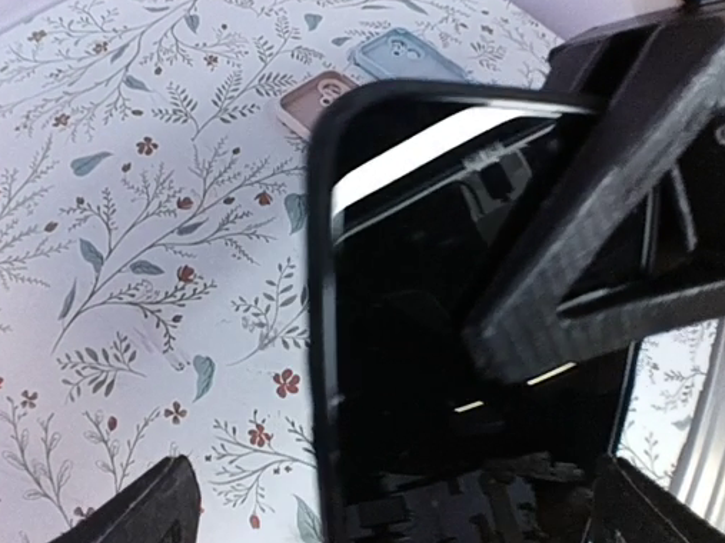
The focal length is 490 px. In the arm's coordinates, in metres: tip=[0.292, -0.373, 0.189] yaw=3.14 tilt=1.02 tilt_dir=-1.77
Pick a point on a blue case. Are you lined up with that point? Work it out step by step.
Blue case: pixel (398, 53)
Spot straight below the gripper: (393, 490)
Error right in the image ≈ 0.058 m
Error up in the image ≈ 0.387 m
Image right, in the arm's axes = (cos(yaw), sin(yaw)) = (cos(3.14), sin(3.14)) = (-1.000, 0.002)
Image up, in the arm's axes = (-sin(yaw), cos(yaw)) = (-0.002, -1.000)
Move = error right × image right + error up × image up = 0.058 × (-1.000, 0.002) + 0.387 × (-0.002, -1.000) = (-0.059, -0.387) m
Goal = tip + move = (0.292, -0.373) + (-0.059, -0.387) = (0.233, -0.760) m
Length of the move = √((-0.059)² + (-0.387)²) = 0.391 m
Lined up (within 0.02 m)? 0.391 ≥ 0.02, so no
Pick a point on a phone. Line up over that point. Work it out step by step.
Phone: pixel (302, 106)
Spot straight below the gripper: (393, 490)
Error right in the image ≈ -0.023 m
Error up in the image ≈ 0.286 m
Image right, in the arm's axes = (cos(yaw), sin(yaw)) = (cos(3.14), sin(3.14)) = (-1.000, 0.002)
Image up, in the arm's axes = (-sin(yaw), cos(yaw)) = (-0.002, -1.000)
Move = error right × image right + error up × image up = -0.023 × (-1.000, 0.002) + 0.286 × (-0.002, -1.000) = (0.022, -0.286) m
Goal = tip + move = (0.292, -0.373) + (0.022, -0.286) = (0.314, -0.659) m
Length of the move = √(0.022² + (-0.286)²) = 0.287 m
Already lined up (within 0.02 m)? 0.287 ≥ 0.02, so no
